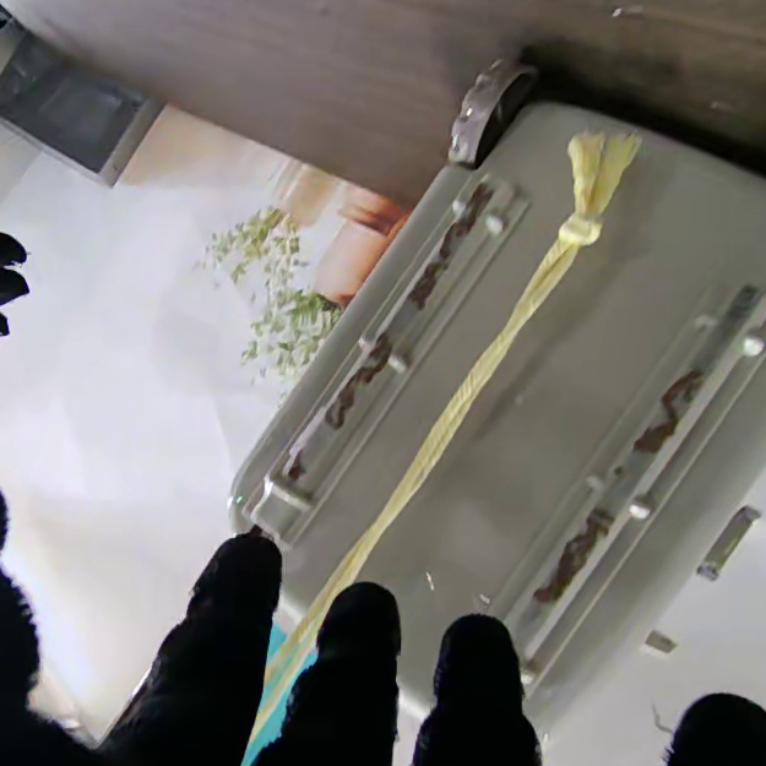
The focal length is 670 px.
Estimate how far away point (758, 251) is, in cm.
25.3
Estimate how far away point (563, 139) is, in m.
0.296
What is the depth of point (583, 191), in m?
0.275
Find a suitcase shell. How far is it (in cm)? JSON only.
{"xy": [564, 519], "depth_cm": 25.4}
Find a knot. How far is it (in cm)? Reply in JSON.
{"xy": [580, 231], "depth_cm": 27.1}
